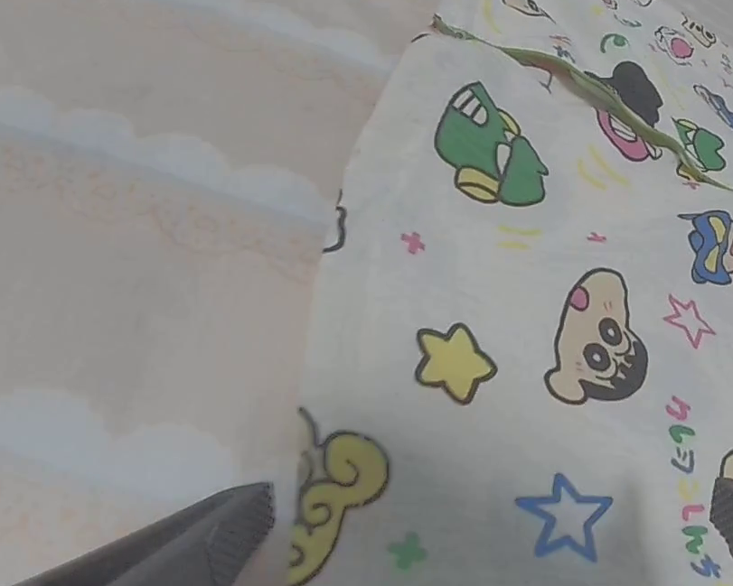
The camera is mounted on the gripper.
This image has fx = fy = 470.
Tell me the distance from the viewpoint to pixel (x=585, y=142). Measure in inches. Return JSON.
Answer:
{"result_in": 6.6}
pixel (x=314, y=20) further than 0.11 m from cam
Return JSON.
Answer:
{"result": true}
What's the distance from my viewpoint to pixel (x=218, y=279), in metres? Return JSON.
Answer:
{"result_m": 0.119}
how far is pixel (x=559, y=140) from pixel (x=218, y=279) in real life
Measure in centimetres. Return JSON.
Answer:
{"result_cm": 13.1}
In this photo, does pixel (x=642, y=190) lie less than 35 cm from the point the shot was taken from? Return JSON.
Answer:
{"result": true}
